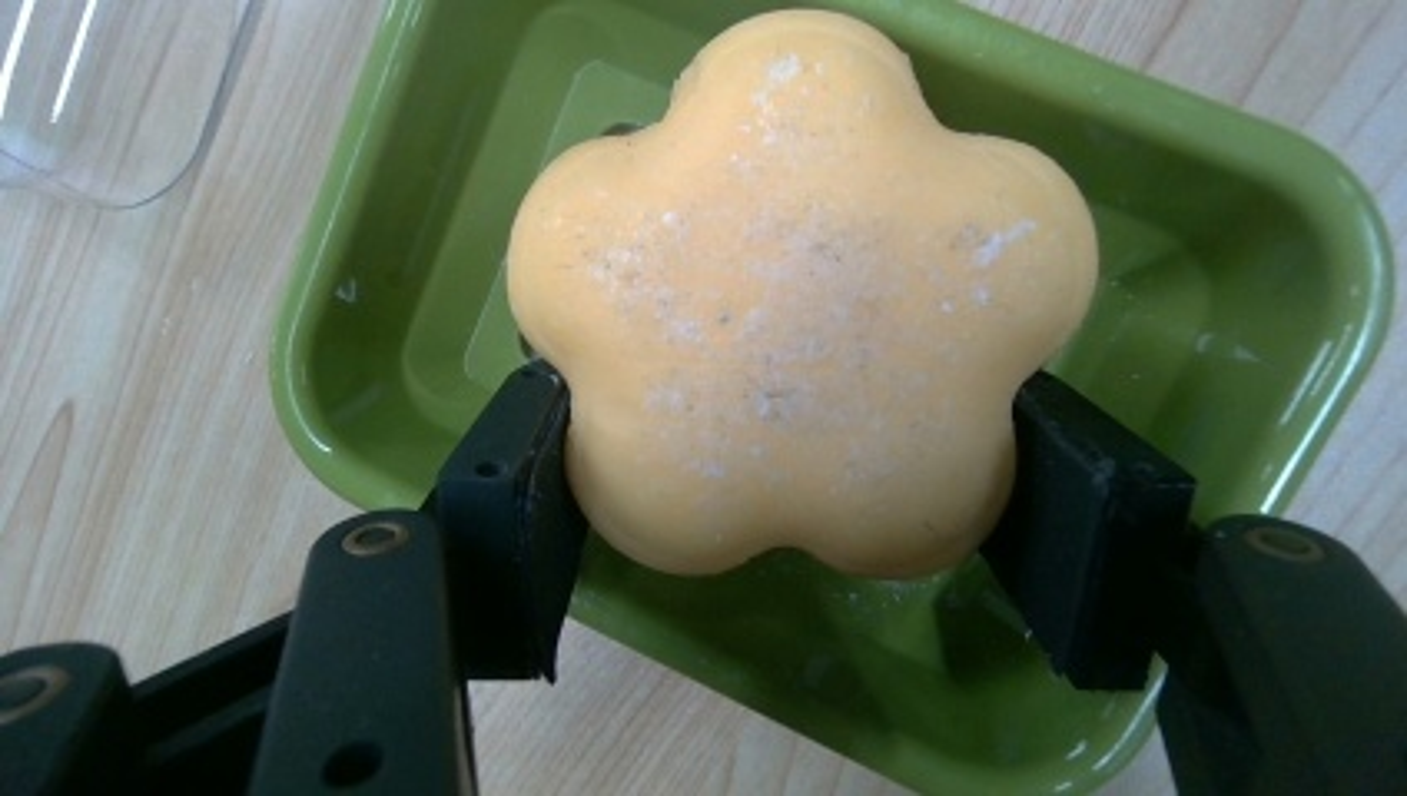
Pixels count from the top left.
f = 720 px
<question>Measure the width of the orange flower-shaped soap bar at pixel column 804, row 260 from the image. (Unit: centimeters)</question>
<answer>5.3 centimeters</answer>
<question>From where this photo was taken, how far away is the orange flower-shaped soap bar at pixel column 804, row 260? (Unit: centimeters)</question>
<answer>6.2 centimeters</answer>
